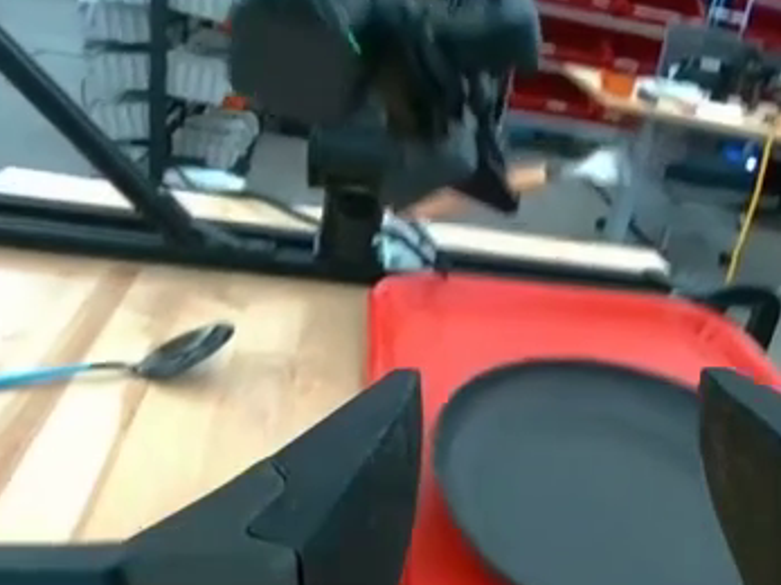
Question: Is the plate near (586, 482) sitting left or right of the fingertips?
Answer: Right.

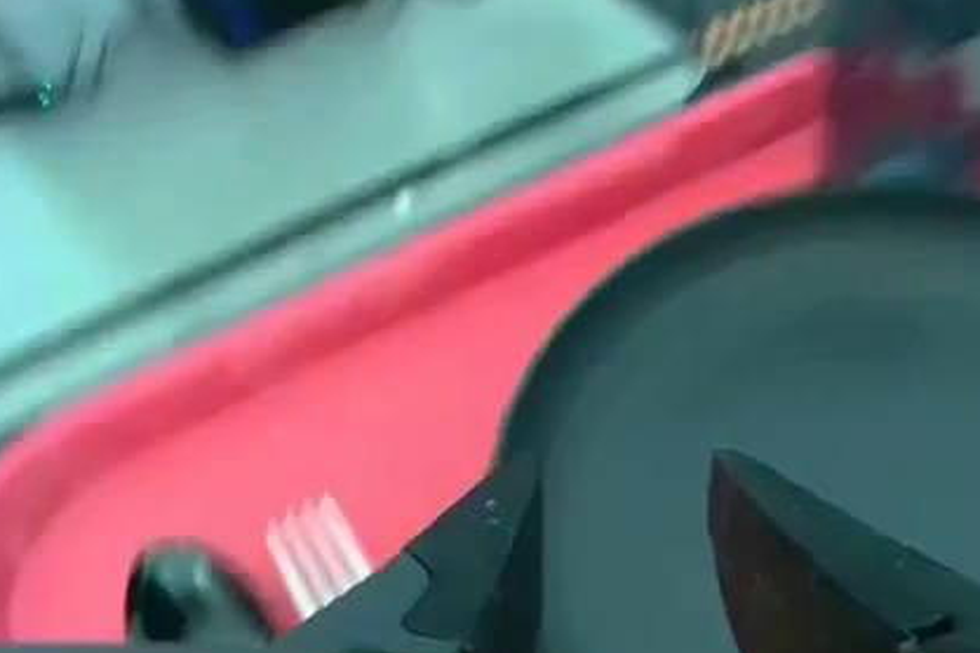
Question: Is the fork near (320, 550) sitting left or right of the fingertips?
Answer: Left.

